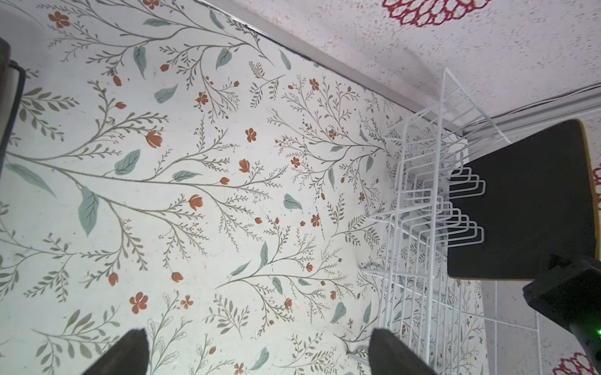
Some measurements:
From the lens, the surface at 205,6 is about 31.6 centimeters away.
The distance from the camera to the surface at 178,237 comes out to 25.5 centimeters.
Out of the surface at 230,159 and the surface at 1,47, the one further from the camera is the surface at 230,159.
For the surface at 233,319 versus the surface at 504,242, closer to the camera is the surface at 233,319.
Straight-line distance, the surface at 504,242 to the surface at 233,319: 42.0 centimeters.
